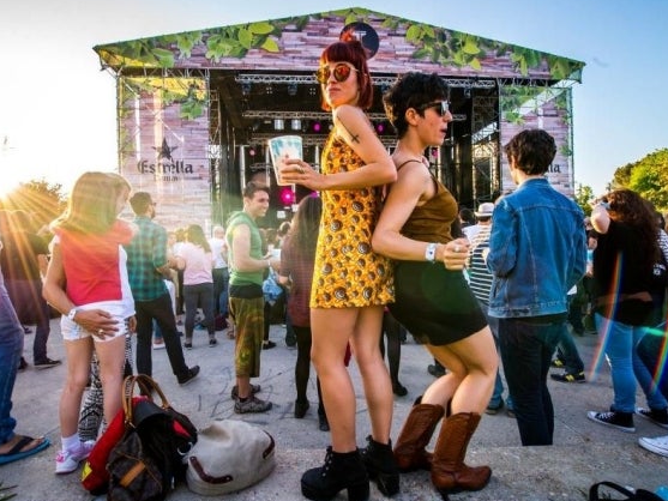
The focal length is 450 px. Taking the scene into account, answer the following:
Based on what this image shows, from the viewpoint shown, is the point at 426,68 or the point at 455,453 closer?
the point at 455,453

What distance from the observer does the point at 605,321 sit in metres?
3.76

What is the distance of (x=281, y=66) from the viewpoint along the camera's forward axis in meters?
14.4

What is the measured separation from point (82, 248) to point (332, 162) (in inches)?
59.9

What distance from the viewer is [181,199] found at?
13642 millimetres

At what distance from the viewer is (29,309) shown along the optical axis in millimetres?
5586

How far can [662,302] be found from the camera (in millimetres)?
3716

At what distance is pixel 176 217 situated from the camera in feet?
44.7

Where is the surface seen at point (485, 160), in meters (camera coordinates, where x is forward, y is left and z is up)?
(17.75, -5.93, 3.56)

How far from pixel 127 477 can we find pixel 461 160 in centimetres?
1892

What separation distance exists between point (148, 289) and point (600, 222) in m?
4.01

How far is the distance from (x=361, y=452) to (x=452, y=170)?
18.2m

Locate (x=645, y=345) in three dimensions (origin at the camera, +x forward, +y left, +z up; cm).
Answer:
(264, -181, -55)

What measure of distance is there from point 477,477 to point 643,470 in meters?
0.98

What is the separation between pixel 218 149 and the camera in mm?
15747

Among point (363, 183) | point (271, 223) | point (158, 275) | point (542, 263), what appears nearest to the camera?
point (363, 183)

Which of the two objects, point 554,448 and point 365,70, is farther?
point 554,448

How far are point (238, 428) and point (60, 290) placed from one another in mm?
1256

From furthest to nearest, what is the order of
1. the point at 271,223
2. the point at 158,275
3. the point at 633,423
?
the point at 271,223, the point at 158,275, the point at 633,423

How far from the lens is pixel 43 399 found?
4325mm

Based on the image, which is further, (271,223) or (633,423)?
(271,223)

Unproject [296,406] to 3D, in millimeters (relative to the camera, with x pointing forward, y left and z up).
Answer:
(3844, 322, -1348)

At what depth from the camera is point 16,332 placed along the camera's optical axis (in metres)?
2.70
